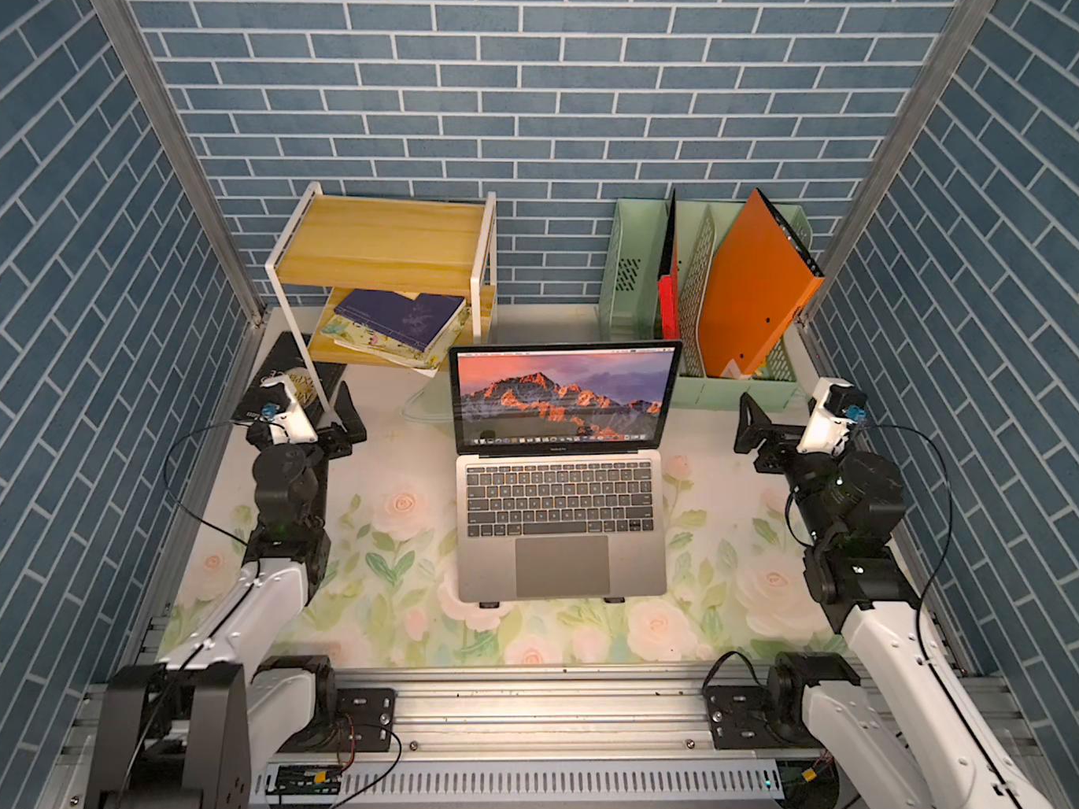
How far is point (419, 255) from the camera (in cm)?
82.9
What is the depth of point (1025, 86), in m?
0.754
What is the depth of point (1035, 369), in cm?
73.2
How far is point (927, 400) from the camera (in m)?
0.927
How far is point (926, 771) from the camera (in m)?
0.466
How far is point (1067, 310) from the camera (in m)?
0.690
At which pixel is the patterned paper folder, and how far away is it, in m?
(703, 243), 1.060 m
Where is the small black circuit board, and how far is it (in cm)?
(323, 779), 72.4 cm
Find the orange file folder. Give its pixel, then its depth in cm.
(769, 287), 86.3 cm
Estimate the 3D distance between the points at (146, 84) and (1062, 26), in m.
1.229
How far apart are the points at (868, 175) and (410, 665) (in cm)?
109.1
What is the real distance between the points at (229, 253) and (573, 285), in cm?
68.9
